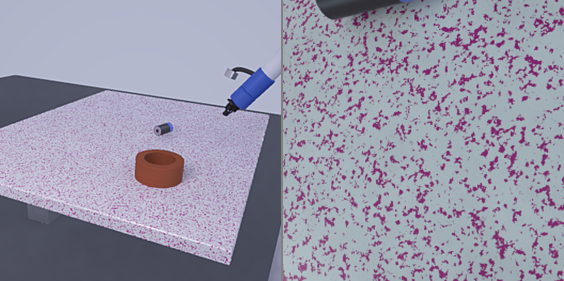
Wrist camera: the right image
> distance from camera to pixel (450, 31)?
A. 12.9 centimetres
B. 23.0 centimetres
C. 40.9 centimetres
B.
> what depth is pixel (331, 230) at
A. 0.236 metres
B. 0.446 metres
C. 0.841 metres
A.
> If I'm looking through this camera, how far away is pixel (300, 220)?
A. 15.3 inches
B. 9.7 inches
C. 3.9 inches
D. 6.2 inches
B.
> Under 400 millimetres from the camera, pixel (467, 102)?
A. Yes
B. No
A.
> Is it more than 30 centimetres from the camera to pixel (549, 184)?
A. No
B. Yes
A.
